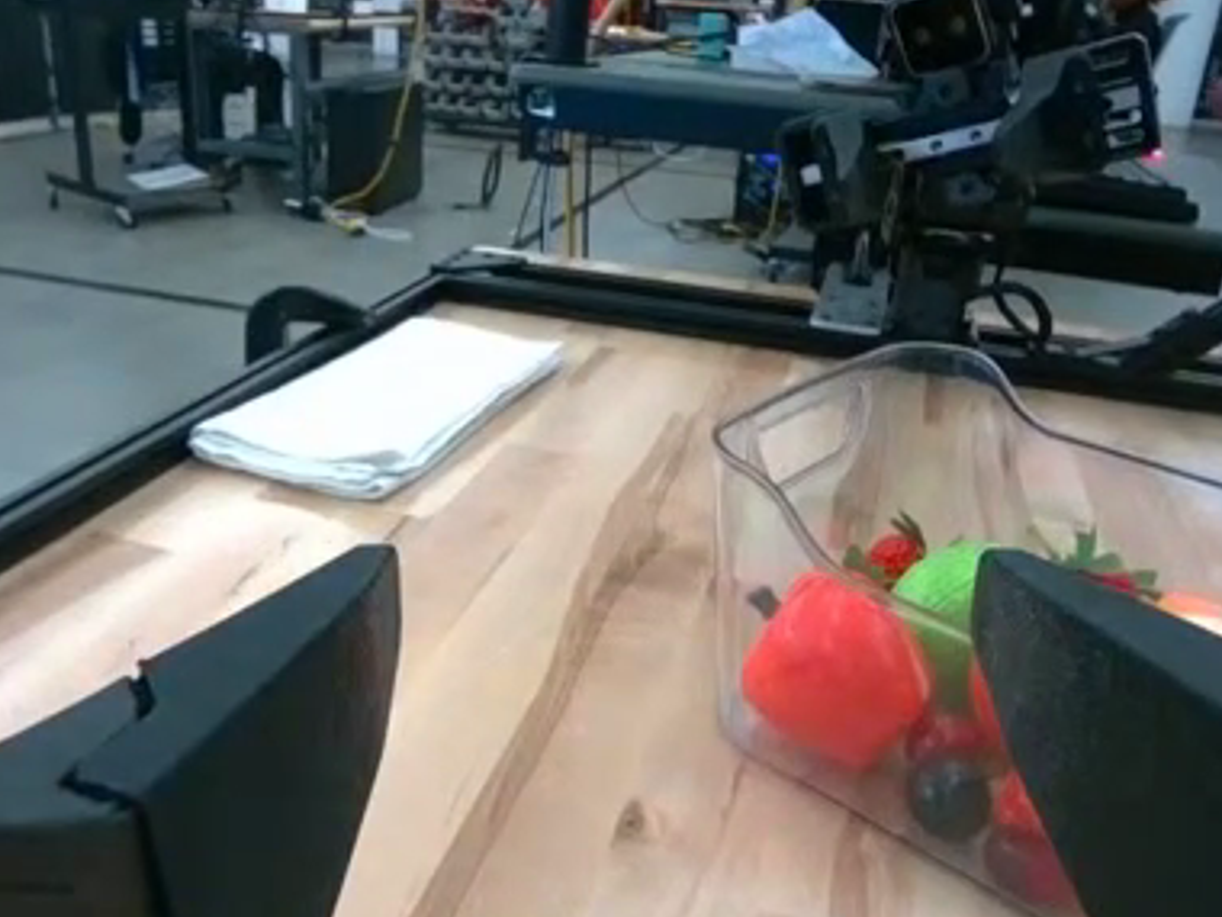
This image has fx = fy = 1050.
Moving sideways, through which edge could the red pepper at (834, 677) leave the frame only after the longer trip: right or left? left
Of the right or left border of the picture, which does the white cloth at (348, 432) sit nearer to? left
